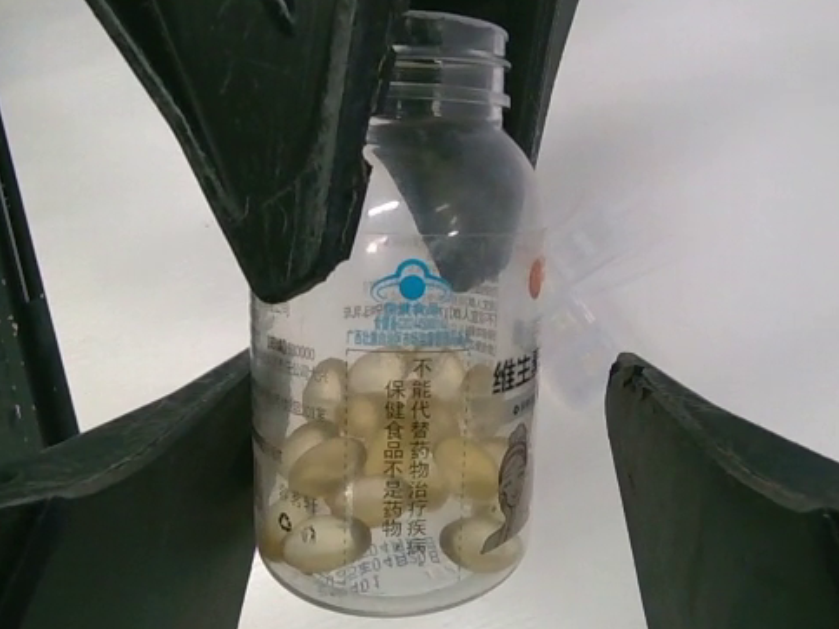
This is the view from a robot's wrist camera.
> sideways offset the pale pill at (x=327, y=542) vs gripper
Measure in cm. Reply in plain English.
The side-to-side move that centers the gripper on the pale pill at (x=327, y=542) is 1.7 cm left.
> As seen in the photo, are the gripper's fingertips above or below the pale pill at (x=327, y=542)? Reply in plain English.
The gripper's fingertips appear above the pale pill at (x=327, y=542) in the photo.
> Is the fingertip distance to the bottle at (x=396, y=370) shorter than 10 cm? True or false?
true
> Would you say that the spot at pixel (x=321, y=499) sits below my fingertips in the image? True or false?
True.
